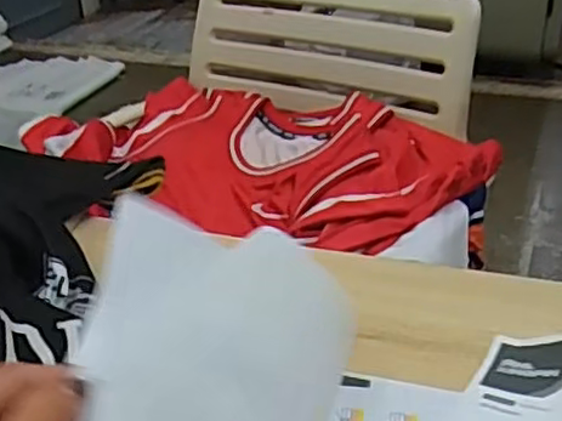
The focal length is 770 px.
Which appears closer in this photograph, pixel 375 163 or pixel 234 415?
pixel 234 415

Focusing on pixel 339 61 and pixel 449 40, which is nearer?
pixel 449 40

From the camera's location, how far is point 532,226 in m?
2.09

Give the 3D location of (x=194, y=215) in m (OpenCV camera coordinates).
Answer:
(-0.108, 0.006, 0.957)

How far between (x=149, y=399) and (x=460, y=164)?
1.977 feet

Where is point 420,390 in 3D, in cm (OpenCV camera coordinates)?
(9.8, 12.6, 53.8)

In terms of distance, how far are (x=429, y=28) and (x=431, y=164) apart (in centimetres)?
18.6

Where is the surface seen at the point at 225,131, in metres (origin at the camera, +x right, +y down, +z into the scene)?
(-0.078, -0.110, 1.079)

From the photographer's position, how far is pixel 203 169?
3.360 ft

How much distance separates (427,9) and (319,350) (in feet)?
2.06

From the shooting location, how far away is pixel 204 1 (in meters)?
1.15

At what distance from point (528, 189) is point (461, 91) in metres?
1.29

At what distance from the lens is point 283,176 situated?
94.6cm

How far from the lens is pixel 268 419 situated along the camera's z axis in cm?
40.2

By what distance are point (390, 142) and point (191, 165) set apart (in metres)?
0.27

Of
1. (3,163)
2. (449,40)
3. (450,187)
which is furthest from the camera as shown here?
(449,40)

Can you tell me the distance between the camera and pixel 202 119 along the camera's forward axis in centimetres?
111.9

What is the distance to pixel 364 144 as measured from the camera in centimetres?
94.5

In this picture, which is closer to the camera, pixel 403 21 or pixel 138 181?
pixel 138 181

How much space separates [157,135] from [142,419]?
817mm

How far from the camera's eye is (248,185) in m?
0.97

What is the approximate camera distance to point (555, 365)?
0.54m

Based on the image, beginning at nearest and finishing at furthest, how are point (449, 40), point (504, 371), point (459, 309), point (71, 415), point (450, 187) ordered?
point (71, 415) → point (504, 371) → point (459, 309) → point (450, 187) → point (449, 40)
